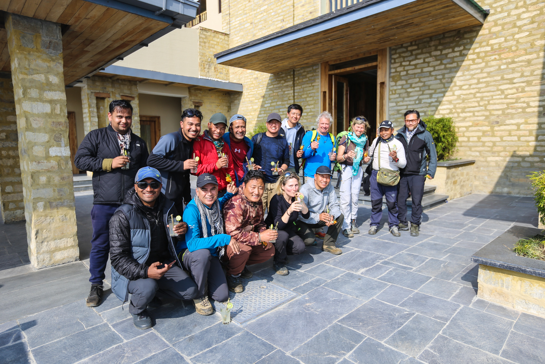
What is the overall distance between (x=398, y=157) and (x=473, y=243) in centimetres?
160

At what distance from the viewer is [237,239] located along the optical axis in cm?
300

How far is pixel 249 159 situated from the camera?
12.5ft

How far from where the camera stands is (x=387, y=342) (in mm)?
2188

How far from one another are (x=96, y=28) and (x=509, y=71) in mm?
8756

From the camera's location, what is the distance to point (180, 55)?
13641 mm

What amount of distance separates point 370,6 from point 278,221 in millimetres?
6037

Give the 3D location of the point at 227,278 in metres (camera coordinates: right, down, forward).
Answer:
(-0.47, 0.99, 3.15)

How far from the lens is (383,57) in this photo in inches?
375

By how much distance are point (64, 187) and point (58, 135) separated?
2.08 ft

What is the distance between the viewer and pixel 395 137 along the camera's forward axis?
471cm

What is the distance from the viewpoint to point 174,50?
13.4 meters

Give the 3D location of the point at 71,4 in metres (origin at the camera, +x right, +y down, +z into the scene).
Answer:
(-2.14, -1.89, 3.26)

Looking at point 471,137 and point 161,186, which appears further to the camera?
point 471,137

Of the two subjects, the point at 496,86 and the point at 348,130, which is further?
the point at 496,86

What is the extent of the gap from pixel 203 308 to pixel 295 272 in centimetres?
123

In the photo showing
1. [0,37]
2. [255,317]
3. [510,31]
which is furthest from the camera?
[510,31]

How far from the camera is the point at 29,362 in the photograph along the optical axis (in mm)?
2020

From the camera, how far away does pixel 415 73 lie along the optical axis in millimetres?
8992

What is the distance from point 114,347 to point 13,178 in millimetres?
5777

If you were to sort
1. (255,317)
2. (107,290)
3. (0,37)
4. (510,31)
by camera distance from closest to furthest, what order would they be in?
(255,317), (107,290), (0,37), (510,31)

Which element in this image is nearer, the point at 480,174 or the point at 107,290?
the point at 107,290

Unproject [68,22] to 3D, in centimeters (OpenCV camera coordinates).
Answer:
(-246, -191, 368)
